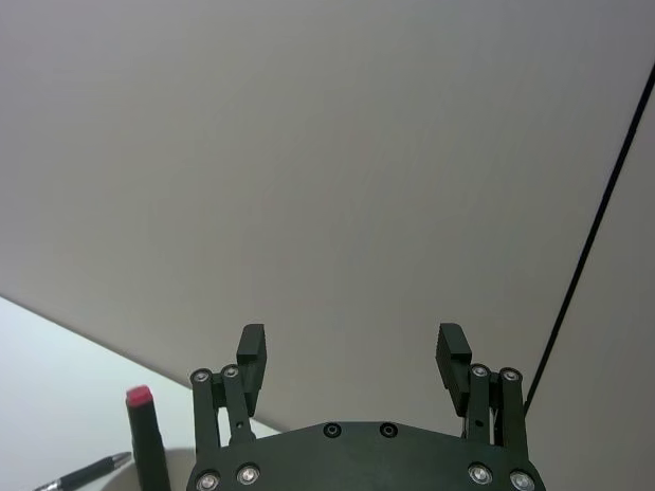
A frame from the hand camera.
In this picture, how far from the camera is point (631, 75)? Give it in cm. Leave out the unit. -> 23.6
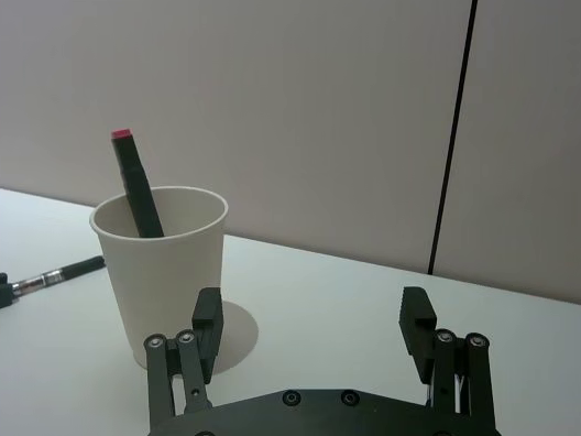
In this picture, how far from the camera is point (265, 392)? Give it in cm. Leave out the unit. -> 29.1
